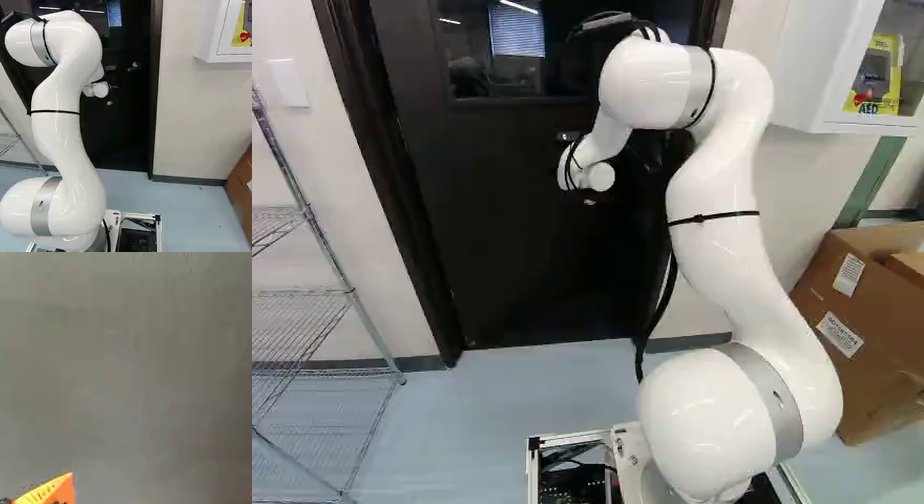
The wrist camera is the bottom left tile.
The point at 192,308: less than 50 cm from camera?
yes
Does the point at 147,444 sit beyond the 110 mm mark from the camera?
yes
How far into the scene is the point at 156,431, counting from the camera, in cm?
The point at 156,431 appears at a camera distance of 26.3 cm.
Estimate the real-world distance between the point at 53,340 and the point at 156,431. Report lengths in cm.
From the point at 53,340 to the point at 156,431 it is 13.5 cm.
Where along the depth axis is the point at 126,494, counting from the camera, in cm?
The distance between the lens and the point at 126,494 is 29.5 cm.
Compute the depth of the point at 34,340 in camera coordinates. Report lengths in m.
In this image, the depth of the point at 34,340 is roughly 0.204 m.
